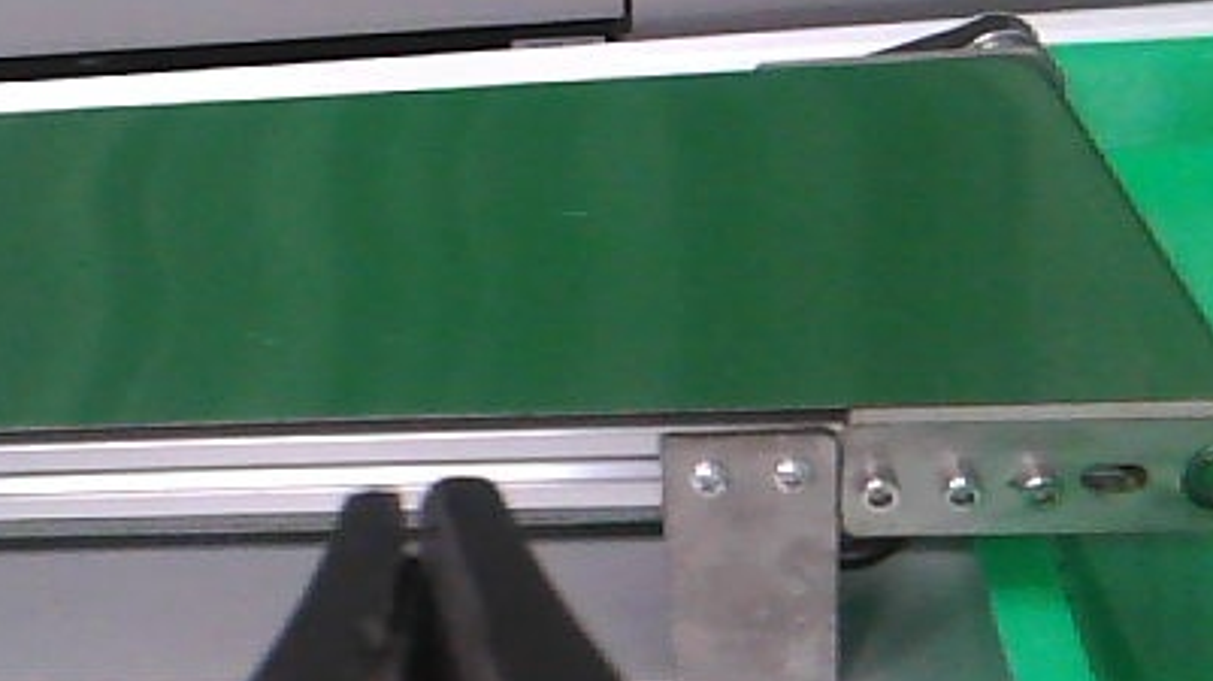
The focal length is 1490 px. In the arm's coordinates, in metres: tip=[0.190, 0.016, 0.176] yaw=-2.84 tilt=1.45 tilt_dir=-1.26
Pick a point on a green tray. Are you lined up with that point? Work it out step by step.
Green tray: pixel (1199, 679)
Going straight down, the gripper lands: below the picture
Gap right in the picture ≈ 0.142 m
Gap up in the picture ≈ 0.134 m
Picture right, in the arm's axes = (cos(yaw), sin(yaw)) = (cos(-2.84), sin(-2.84)) = (-0.955, -0.297)
Picture up, in the arm's axes = (-sin(yaw), cos(yaw)) = (0.297, -0.955)
Move = gap right × picture right + gap up × picture up = 0.142 × (-0.955, -0.297) + 0.134 × (0.297, -0.955) = (-0.096, -0.170) m
Goal = tip + move = (0.190, 0.016) + (-0.096, -0.170) = (0.094, -0.154) m
Distance to move = √((-0.096)² + (-0.170)²) = 0.195 m
Lined up (within 0.02 m)? 0.195 ≥ 0.02, so no
